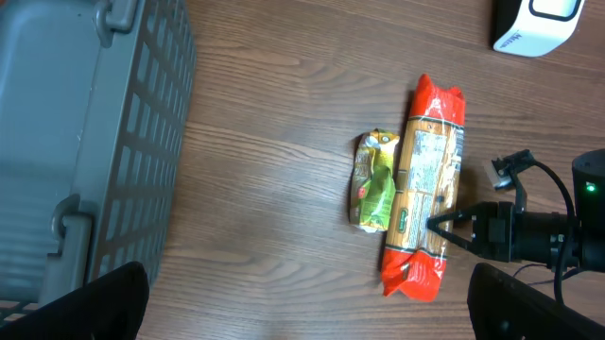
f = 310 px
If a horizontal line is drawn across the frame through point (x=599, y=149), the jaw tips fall below it.
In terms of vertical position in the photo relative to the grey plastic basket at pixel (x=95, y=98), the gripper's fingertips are further down.
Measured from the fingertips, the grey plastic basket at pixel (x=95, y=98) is 163mm away.
